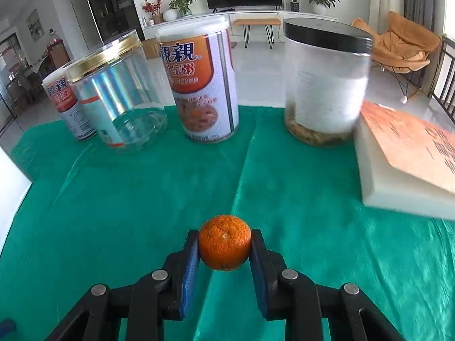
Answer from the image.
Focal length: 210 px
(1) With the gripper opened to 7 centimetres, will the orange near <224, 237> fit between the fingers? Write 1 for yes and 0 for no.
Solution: 1
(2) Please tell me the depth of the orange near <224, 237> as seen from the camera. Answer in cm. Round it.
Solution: 10
